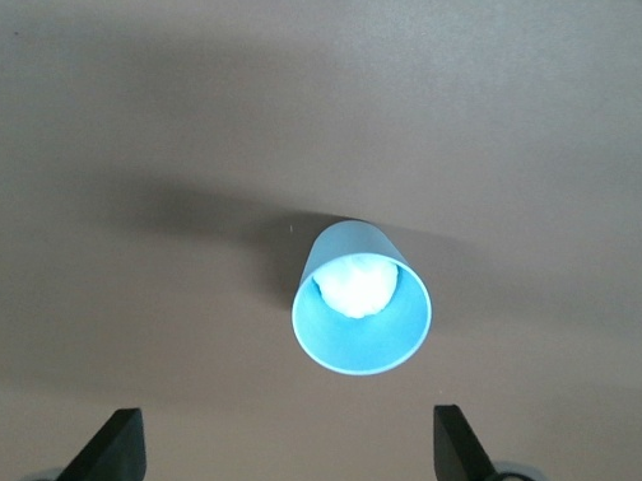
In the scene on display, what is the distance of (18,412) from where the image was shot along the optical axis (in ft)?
1.292

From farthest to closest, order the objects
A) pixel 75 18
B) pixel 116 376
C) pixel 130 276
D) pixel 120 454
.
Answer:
pixel 116 376 > pixel 130 276 > pixel 75 18 > pixel 120 454

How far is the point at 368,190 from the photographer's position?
324mm

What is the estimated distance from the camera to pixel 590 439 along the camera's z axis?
407mm

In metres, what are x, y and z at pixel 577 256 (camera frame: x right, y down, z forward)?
(0.180, 0.011, 0.343)

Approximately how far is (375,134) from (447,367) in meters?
0.189

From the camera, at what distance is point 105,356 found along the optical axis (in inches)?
14.70

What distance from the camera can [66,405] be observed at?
391 mm

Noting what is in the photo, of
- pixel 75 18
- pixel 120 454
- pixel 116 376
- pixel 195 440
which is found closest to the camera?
pixel 120 454

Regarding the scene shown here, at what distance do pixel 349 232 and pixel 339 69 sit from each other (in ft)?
0.325

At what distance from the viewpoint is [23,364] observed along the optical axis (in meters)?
0.376

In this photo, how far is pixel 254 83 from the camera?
29.9cm

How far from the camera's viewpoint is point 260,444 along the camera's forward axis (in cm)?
40.7

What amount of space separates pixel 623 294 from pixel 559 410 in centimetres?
10.9

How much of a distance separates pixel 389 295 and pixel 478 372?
4.51 inches

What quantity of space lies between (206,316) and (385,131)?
182 millimetres

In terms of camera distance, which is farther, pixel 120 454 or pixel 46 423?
pixel 46 423

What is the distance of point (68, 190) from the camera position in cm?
32.4

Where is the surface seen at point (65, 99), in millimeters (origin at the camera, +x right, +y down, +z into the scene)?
(-158, -87, 302)

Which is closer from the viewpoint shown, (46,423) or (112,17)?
(112,17)

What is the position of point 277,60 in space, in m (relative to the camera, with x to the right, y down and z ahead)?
(-0.026, -0.108, 0.294)

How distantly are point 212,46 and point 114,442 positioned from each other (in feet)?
0.766

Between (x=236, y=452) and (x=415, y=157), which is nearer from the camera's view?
(x=415, y=157)
